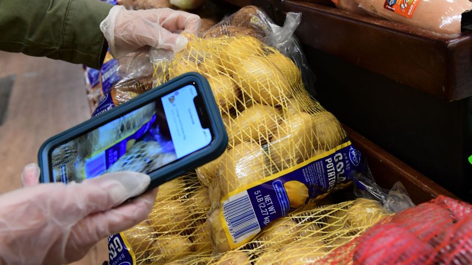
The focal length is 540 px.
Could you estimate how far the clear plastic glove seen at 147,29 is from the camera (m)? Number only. 0.680
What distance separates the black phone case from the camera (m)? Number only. 0.473
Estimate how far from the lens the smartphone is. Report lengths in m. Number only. 0.467
